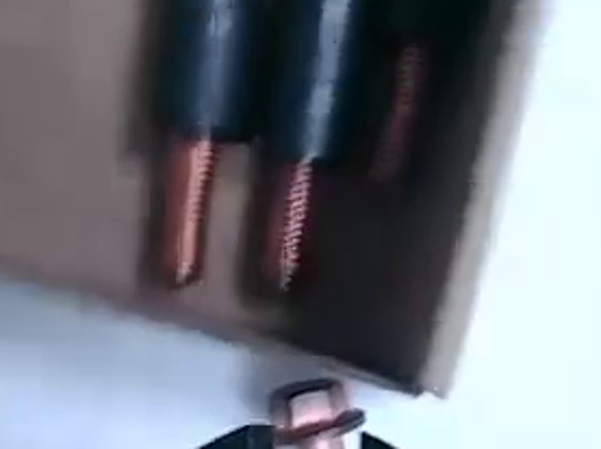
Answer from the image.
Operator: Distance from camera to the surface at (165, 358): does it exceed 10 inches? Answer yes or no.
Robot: no
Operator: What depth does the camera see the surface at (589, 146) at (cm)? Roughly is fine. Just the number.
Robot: 20
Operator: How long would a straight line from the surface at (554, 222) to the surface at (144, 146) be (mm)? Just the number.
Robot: 84
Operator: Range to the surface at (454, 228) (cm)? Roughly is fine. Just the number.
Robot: 15
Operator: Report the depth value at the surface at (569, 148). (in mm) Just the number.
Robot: 196
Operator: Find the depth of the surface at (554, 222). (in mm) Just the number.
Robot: 194
